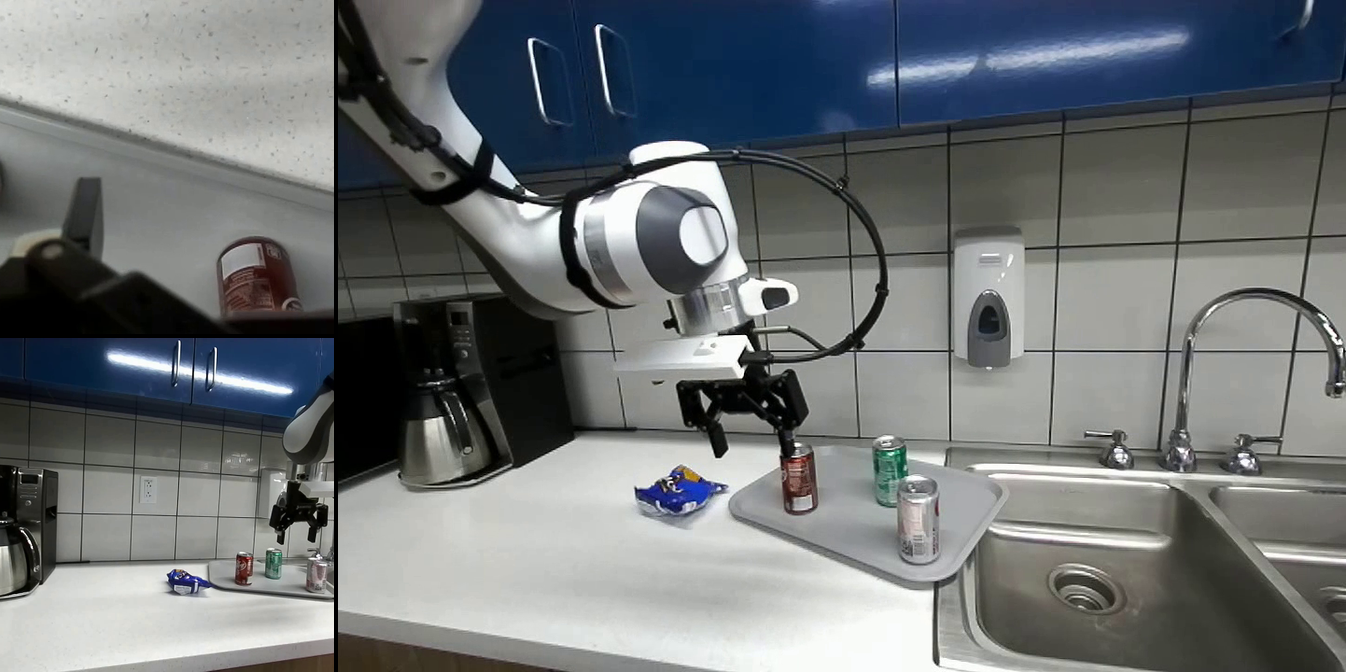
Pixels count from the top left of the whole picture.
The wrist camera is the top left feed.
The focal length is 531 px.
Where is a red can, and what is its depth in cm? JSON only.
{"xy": [254, 277], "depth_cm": 36.9}
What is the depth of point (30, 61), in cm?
35.0
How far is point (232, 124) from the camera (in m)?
0.364
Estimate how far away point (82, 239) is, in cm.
12.3
